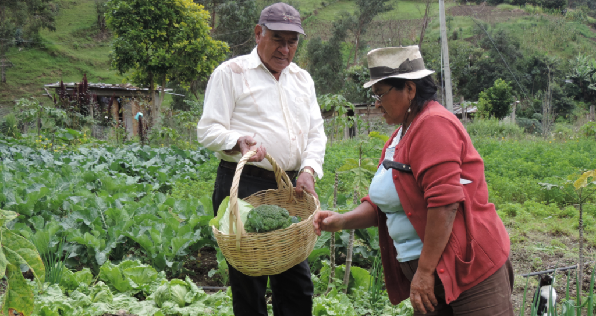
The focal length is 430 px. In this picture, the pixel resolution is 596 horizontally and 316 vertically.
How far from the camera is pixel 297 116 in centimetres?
253

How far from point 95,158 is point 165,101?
88.0 feet

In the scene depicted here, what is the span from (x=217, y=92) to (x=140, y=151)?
22.5ft

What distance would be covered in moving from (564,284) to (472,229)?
2.61 metres

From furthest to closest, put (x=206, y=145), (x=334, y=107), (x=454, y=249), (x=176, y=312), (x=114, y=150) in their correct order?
(x=334, y=107), (x=114, y=150), (x=176, y=312), (x=206, y=145), (x=454, y=249)

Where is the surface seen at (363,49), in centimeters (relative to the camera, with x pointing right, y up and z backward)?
(552, 912, -3603)

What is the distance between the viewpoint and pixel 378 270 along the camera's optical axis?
3244mm

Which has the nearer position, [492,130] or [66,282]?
[66,282]

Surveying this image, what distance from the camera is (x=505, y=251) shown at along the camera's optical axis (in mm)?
1629

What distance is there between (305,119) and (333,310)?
3.93ft

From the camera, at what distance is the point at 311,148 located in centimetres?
254

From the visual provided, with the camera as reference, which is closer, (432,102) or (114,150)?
(432,102)

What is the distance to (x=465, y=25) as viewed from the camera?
49625 millimetres

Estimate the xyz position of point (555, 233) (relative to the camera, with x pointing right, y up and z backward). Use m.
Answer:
(3.02, -0.89, -5.01)

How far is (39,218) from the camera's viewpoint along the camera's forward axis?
151 inches

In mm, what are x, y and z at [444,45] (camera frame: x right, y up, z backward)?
(4060, 3116, -11859)

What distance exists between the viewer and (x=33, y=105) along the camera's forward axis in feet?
36.8

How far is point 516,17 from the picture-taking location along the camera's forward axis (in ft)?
171

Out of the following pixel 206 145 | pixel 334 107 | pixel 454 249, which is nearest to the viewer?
pixel 454 249

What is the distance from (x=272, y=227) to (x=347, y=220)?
0.36m

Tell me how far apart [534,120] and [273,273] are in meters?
26.3

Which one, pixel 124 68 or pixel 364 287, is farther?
pixel 124 68

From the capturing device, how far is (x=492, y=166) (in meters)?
7.69
